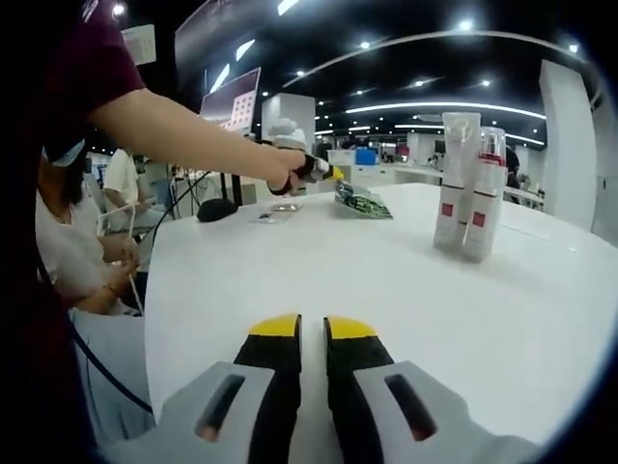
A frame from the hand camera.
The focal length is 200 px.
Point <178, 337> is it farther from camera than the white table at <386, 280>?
No
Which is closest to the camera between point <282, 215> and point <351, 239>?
point <351, 239>
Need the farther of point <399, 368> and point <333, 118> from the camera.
point <333, 118>
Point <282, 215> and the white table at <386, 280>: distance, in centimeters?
25.7
